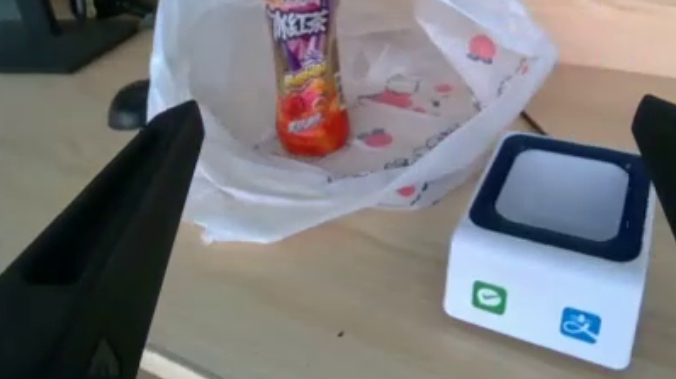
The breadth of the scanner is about 9.6 centimetres.
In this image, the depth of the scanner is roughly 28.9 centimetres.
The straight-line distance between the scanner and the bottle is 25.5 centimetres.
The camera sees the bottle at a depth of 44.7 centimetres.
